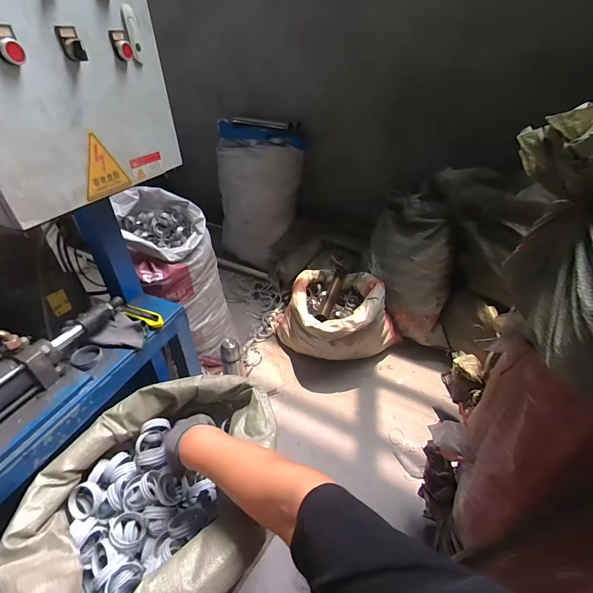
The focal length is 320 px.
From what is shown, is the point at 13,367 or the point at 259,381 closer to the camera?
the point at 13,367

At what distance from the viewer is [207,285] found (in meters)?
1.228

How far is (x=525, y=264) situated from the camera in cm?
47.8

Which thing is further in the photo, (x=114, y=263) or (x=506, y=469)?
(x=114, y=263)

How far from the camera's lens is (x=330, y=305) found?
129.1 centimetres

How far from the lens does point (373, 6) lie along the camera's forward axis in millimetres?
1627

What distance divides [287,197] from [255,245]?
0.341 meters

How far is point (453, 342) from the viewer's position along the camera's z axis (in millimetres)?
1472

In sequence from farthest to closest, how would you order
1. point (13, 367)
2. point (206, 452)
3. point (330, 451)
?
point (330, 451)
point (13, 367)
point (206, 452)

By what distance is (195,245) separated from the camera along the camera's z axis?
1.141m

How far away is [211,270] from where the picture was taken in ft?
4.107

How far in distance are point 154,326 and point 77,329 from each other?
156 mm

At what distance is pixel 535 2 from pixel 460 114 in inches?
12.96

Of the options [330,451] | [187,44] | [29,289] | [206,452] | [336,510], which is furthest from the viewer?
[187,44]

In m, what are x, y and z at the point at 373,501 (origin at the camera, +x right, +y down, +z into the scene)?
(0.231, 0.618, 0.981)

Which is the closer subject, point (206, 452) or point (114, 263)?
point (206, 452)

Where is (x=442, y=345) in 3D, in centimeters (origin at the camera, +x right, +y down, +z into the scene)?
(63.7, 21.4, 141.4)

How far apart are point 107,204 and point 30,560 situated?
2.206ft

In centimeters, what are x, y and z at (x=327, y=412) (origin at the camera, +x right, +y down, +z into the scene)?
(11.6, 43.6, 122.7)

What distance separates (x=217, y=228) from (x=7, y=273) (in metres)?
1.391

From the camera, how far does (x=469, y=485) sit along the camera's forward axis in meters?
0.553

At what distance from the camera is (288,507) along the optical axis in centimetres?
39.7

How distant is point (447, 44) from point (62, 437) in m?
1.814
